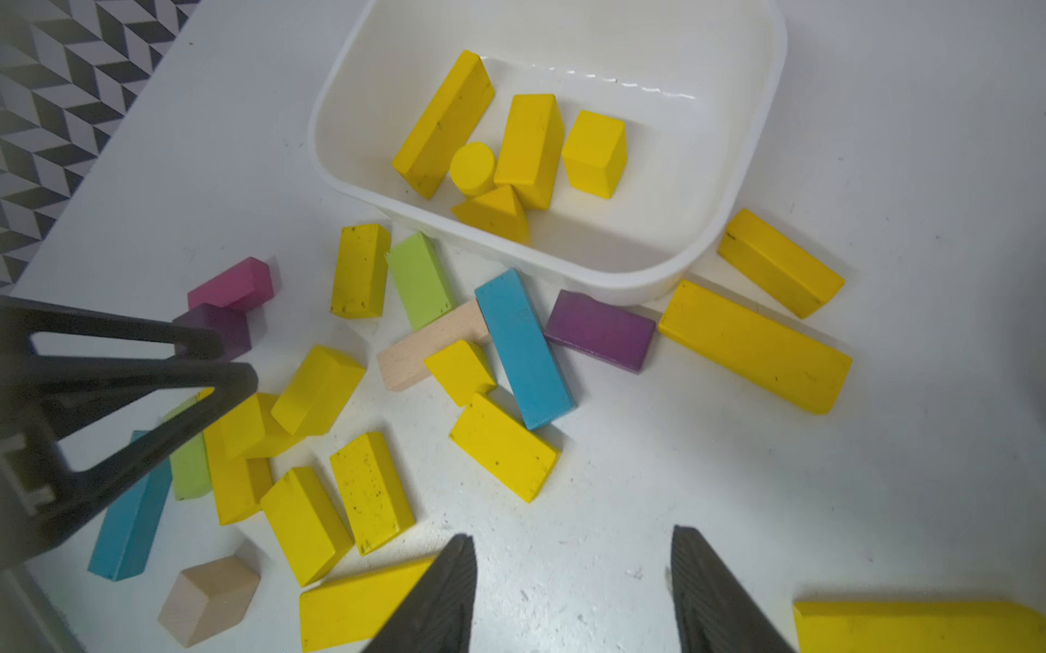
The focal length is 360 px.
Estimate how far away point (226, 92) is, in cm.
35.6
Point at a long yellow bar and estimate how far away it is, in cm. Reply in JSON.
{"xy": [753, 344], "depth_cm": 19.3}
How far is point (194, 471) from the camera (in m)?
0.253
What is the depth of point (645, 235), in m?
0.231
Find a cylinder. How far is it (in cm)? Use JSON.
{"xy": [473, 167], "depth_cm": 22.8}
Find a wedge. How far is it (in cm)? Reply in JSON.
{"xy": [495, 211], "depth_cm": 22.5}
